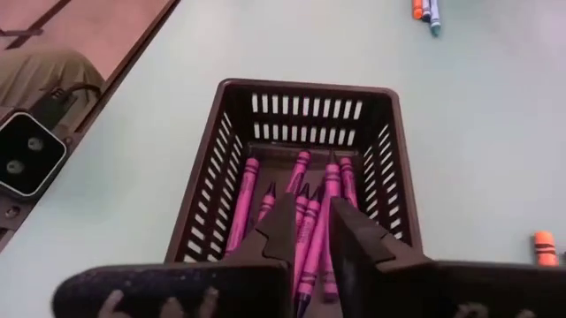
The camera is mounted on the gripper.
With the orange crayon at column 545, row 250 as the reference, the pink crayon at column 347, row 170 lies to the left in the picture.
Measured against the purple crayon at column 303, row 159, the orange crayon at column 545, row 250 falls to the right in the image.
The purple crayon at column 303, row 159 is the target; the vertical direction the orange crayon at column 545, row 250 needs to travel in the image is up.
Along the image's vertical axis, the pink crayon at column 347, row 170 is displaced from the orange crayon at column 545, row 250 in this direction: up.
